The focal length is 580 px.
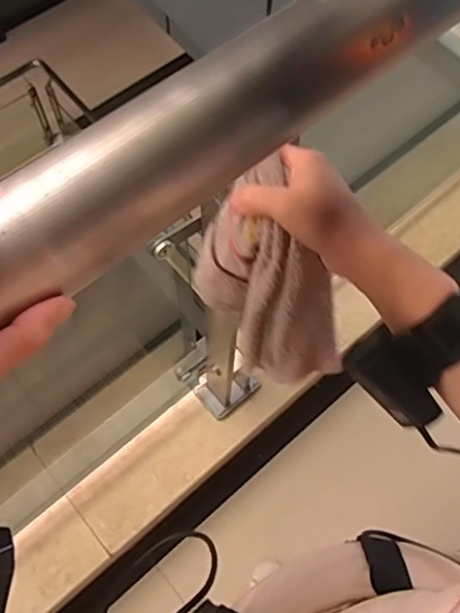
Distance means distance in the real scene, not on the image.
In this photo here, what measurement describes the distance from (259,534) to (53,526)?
41.5 cm

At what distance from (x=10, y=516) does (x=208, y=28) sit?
2236 millimetres

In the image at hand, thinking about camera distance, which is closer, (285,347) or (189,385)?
(285,347)

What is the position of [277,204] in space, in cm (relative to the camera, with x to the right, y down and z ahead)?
(3.3, -7.1, 40.4)

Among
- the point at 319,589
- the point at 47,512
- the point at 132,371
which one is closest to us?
the point at 319,589

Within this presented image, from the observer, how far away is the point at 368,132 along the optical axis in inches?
74.12

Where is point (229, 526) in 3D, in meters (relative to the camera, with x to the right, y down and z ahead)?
(-0.001, 0.463, 1.221)

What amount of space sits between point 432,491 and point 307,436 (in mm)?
279

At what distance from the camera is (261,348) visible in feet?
1.53

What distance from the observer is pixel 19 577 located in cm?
109.3

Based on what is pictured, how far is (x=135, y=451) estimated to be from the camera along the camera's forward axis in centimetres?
117.6

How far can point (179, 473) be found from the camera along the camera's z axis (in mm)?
1181

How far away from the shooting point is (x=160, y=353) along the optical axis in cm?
128.4

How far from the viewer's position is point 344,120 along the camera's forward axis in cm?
190.4

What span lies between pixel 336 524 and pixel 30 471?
628mm

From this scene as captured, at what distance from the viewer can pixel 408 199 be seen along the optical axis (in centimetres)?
147.2

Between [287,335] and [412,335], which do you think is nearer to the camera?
[412,335]

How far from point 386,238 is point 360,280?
3.5 centimetres

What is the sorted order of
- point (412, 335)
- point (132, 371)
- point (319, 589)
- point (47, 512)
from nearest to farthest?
1. point (412, 335)
2. point (319, 589)
3. point (47, 512)
4. point (132, 371)

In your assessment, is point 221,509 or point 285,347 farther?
point 221,509

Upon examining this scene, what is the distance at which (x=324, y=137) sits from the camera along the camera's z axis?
75.88 inches

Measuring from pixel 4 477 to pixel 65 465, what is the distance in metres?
0.12

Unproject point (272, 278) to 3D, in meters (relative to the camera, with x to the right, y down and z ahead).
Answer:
(0.031, -0.020, 0.432)
